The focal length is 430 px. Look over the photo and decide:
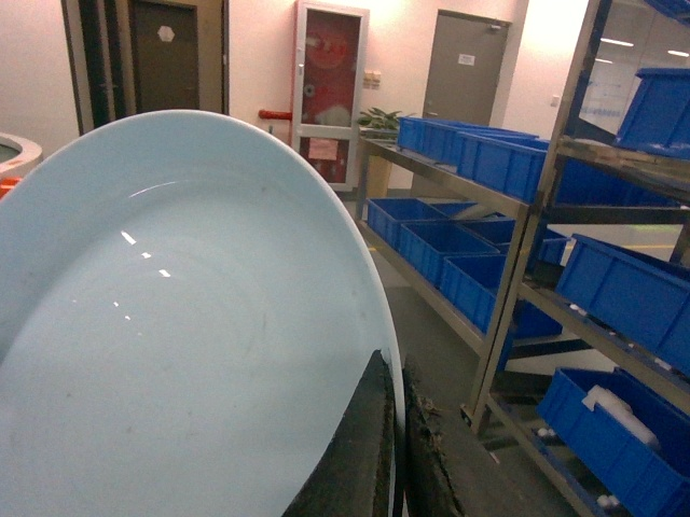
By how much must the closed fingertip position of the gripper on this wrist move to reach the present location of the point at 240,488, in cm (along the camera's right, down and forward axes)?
(-3.7, 3.5, 1.0)

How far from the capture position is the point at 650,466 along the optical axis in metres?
1.034

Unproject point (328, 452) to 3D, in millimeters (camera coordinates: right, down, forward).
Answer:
(-4, 30, 70)

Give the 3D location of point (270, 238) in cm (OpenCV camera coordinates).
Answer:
(-2.4, -0.8, 12.6)

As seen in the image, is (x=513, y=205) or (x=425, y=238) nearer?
(x=513, y=205)

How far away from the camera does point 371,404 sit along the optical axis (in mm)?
78

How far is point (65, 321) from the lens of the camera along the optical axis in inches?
5.82

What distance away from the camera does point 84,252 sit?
153 mm

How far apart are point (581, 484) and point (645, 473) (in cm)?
23.6

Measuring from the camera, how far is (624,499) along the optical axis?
1.087 m

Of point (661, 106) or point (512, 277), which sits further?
point (512, 277)

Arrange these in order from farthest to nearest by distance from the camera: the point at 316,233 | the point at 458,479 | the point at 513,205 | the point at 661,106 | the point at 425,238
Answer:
the point at 425,238, the point at 513,205, the point at 661,106, the point at 316,233, the point at 458,479

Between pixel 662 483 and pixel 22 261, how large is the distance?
1306 millimetres

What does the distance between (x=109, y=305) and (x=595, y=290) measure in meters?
1.198

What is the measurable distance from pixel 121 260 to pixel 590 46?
1286 mm

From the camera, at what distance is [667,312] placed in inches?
36.89

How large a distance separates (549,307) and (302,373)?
1197 mm

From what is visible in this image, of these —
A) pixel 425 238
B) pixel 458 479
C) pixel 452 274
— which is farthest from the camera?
pixel 425 238

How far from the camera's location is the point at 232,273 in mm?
133

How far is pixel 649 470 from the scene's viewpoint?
3.399ft

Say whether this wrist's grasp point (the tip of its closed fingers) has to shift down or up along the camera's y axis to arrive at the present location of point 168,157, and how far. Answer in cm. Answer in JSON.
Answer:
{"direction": "up", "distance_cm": 5.7}

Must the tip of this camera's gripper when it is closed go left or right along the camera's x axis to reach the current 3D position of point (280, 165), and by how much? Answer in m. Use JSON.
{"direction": "left", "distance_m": 0.028}

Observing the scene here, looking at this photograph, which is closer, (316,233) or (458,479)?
(458,479)

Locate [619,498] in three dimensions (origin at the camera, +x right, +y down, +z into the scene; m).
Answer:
(0.687, 0.592, 1.099)

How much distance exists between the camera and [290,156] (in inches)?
4.36

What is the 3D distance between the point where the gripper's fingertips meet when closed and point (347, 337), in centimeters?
1.2

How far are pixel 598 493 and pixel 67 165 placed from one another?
1487mm
